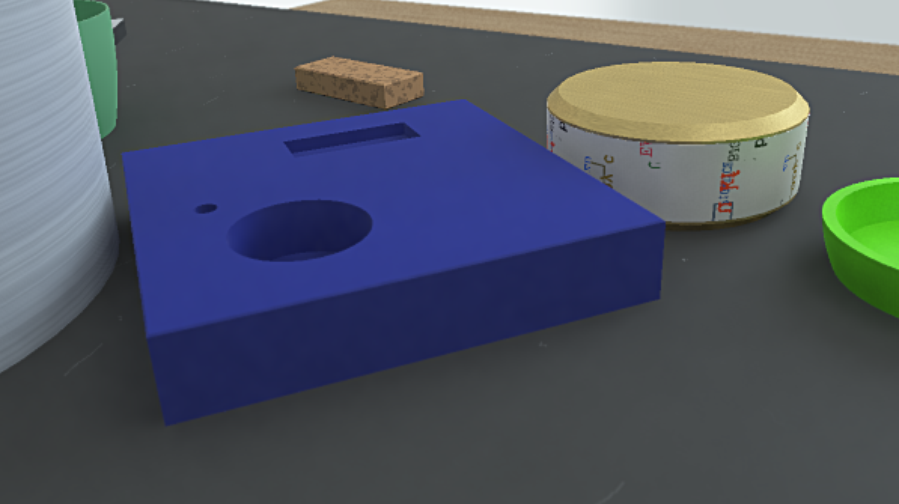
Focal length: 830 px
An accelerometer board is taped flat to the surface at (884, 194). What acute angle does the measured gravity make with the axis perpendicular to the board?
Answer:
About 79 degrees.
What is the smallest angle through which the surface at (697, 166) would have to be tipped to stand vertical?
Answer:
About 0 degrees.
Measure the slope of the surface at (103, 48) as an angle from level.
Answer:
About 87 degrees.
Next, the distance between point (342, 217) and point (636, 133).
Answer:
About 92 millimetres.
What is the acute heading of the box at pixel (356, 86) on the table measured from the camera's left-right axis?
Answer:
About 41 degrees.
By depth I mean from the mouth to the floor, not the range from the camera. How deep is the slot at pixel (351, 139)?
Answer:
About 5 millimetres.
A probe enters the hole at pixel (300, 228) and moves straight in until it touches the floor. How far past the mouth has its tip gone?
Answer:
About 17 millimetres.
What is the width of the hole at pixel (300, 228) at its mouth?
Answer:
About 39 millimetres.
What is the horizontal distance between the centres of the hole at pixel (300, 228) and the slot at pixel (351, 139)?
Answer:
About 73 millimetres.
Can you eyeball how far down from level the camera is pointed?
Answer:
About 27 degrees.
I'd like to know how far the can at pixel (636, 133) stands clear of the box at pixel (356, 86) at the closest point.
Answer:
About 108 millimetres.
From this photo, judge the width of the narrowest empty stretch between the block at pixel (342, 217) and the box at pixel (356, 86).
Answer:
About 75 millimetres.
